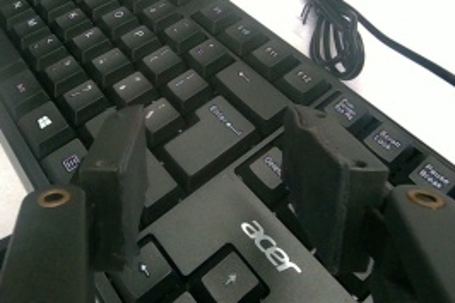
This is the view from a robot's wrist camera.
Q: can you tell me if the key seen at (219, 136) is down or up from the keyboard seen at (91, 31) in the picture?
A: down
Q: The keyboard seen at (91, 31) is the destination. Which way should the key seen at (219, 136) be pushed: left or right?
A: left
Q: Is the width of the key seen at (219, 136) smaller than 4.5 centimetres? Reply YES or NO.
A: YES
